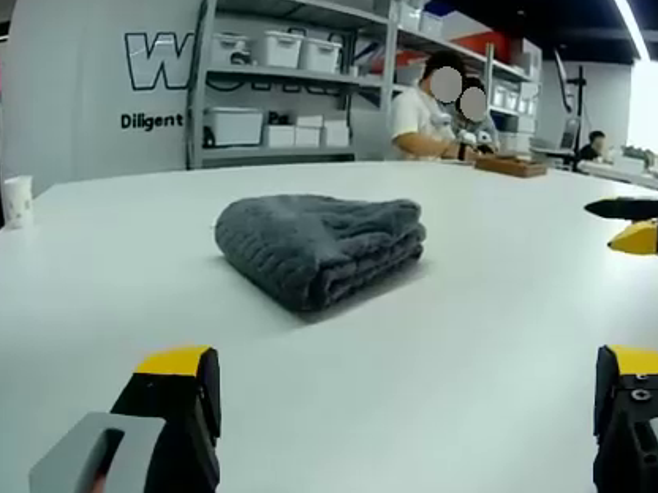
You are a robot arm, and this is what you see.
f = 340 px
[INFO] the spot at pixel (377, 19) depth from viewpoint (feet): 7
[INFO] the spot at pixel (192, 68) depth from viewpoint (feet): 7
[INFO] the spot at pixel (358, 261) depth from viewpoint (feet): 1
